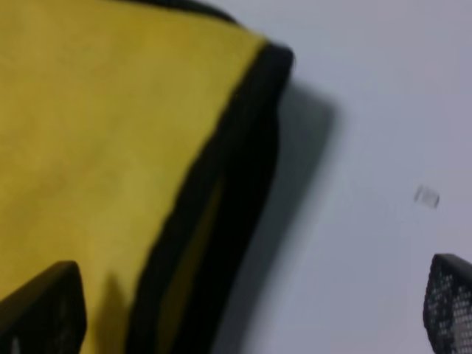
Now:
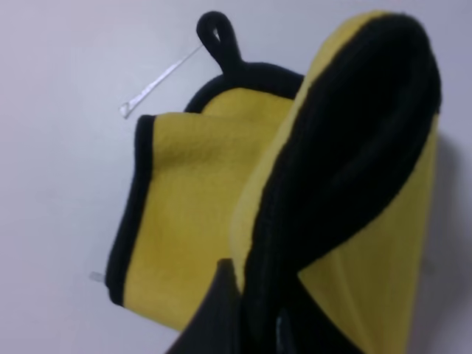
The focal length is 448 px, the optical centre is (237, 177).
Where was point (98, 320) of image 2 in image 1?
out of view
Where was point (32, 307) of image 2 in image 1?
out of view
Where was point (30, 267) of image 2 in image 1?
out of view
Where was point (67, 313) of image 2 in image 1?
out of view
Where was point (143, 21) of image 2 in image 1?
out of view
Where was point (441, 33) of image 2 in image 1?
out of view
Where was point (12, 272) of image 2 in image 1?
out of view
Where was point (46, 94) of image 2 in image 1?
out of view
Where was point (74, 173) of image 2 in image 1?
out of view
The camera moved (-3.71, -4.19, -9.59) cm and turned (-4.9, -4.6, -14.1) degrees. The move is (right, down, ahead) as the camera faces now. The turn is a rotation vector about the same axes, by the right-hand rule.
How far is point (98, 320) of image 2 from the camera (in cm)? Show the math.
In image 1: out of view, so can't triangulate
Depth by eye ≈ 24.2 cm
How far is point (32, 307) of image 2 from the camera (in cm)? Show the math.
In image 1: out of view, so can't triangulate
Depth by eye ≈ 24.9 cm
